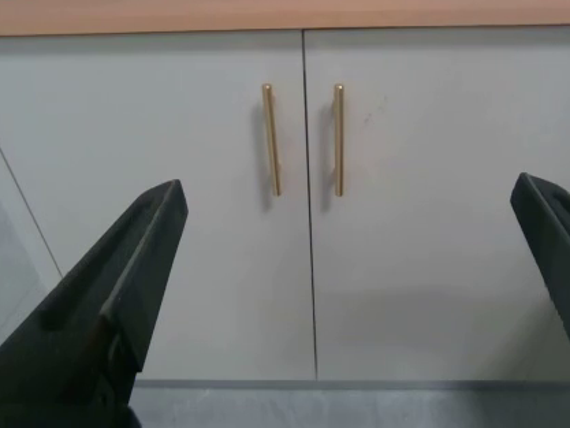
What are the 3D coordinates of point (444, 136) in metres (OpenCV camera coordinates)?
(0.186, -0.091, 0.509)

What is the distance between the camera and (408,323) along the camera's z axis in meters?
0.716

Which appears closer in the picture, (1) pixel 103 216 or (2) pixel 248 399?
(1) pixel 103 216

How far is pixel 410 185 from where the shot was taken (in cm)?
55.4

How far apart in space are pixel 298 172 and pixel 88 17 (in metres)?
0.275

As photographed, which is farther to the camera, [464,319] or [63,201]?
[464,319]

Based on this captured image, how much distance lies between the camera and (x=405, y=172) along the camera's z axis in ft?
1.786

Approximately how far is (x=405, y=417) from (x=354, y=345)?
0.224 meters

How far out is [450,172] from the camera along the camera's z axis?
0.540 metres

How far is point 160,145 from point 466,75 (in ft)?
1.173

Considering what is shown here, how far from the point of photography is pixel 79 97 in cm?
51.8

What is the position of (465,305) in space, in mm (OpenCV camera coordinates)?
(283, 143, 682)

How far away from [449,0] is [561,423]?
2.653ft

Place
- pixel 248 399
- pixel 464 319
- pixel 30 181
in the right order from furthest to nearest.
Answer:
pixel 248 399, pixel 464 319, pixel 30 181

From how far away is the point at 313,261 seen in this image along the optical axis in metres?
0.648

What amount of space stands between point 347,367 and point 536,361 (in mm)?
333

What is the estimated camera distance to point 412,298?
0.680 meters

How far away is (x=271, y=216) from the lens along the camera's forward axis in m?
0.600

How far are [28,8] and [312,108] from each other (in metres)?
0.326

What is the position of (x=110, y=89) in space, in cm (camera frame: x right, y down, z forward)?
(-19.2, -13.8, 50.8)

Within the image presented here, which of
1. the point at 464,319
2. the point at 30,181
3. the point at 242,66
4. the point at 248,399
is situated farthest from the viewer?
the point at 248,399

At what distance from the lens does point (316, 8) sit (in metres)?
0.438
